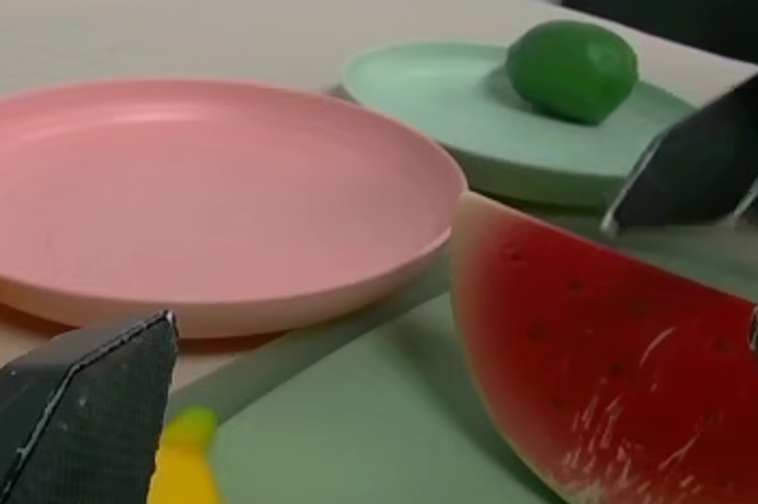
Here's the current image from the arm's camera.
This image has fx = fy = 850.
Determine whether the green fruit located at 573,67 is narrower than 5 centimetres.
no
